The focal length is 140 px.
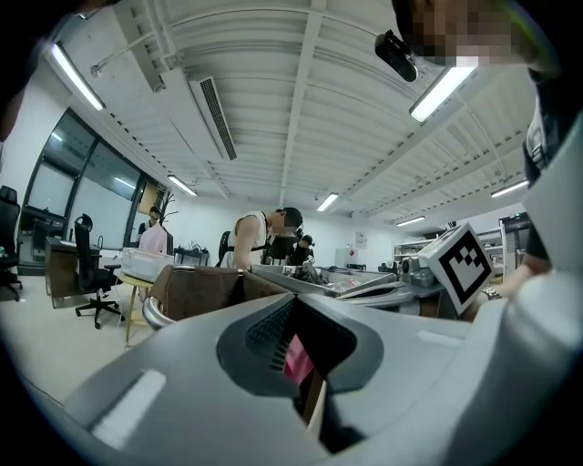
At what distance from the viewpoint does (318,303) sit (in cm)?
8.4

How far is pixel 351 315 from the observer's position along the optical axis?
65 millimetres

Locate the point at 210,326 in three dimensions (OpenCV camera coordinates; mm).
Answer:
(-45, 55, 57)

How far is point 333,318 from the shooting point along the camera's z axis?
65mm

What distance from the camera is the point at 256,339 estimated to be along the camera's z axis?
0.061m

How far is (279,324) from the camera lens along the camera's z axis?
0.079 m

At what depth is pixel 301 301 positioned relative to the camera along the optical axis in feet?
0.297

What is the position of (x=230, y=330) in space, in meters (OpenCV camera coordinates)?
(-0.032, 0.054, 0.055)

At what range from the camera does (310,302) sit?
0.282ft

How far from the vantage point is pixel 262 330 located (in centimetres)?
6.6

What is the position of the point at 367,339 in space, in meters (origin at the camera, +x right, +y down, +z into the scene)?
(0.032, 0.052, 0.046)

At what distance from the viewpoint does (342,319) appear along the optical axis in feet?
0.208
